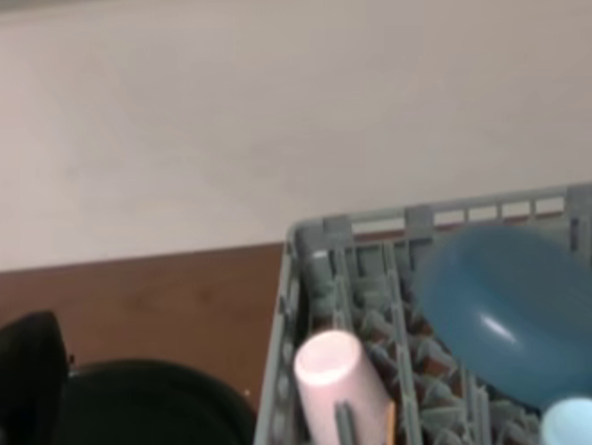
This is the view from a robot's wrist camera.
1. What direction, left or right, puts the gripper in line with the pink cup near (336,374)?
Left
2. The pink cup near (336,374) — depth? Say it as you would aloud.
Forty-five centimetres
